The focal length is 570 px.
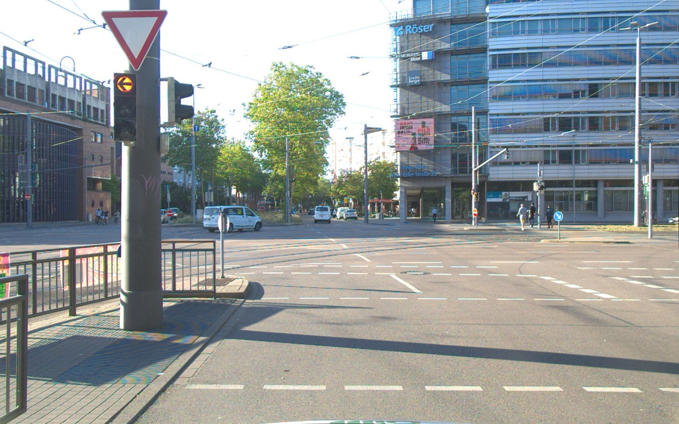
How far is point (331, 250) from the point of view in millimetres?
22347

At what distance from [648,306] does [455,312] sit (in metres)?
3.48

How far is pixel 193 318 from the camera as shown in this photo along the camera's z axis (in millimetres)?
8004

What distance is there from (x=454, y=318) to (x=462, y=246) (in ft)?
50.1

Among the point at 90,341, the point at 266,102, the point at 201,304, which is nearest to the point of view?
the point at 90,341

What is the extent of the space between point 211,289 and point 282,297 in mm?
1270

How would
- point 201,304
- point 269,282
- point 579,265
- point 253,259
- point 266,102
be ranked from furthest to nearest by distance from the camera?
1. point 266,102
2. point 253,259
3. point 579,265
4. point 269,282
5. point 201,304

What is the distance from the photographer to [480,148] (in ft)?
210

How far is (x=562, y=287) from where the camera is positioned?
1168 centimetres

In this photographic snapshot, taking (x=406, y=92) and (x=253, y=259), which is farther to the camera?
(x=406, y=92)

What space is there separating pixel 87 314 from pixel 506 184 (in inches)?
2289

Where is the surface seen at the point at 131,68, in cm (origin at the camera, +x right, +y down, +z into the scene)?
(-258, -162, 691)

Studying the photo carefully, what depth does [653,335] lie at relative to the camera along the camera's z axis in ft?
24.0

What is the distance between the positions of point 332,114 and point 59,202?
3654cm

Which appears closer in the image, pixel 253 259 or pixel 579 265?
pixel 579 265

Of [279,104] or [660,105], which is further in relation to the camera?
[279,104]

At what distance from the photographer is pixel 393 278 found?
13120 millimetres

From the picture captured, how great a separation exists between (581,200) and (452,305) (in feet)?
185

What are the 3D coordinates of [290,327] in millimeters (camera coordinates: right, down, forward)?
(-729, 1510, 7586)

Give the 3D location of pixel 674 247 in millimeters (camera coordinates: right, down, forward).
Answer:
(12809, 1454, 22221)

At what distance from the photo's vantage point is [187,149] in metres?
70.4

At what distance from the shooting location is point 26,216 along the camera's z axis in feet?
218

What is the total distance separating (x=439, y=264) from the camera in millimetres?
16323
